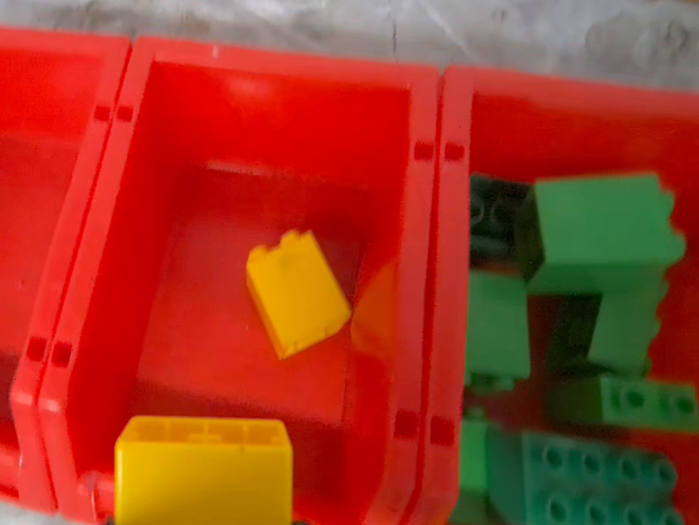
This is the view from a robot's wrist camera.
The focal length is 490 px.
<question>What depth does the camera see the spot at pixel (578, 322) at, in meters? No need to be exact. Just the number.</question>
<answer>0.24</answer>
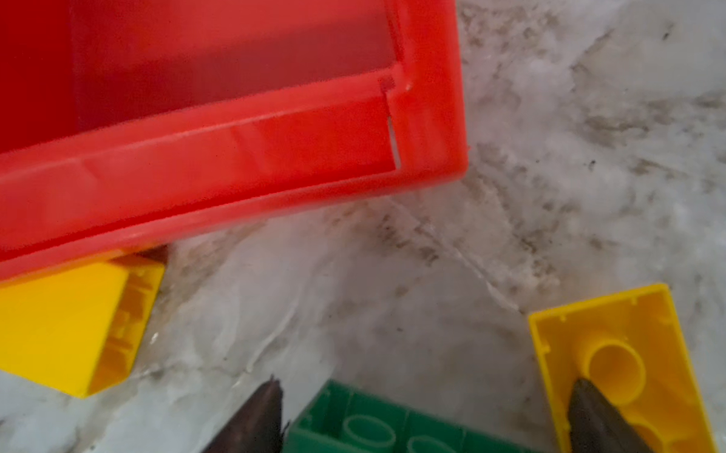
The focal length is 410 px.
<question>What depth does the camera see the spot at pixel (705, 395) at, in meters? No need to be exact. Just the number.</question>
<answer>0.10</answer>
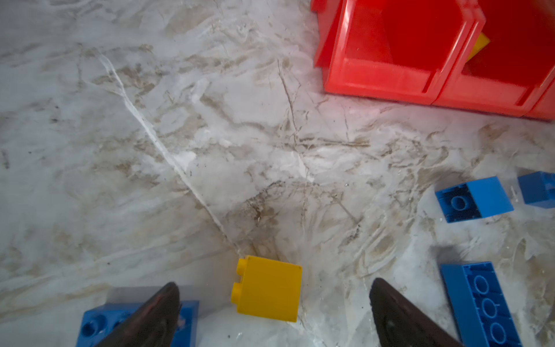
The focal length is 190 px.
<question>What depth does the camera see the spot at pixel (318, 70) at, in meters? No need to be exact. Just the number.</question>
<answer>0.23</answer>
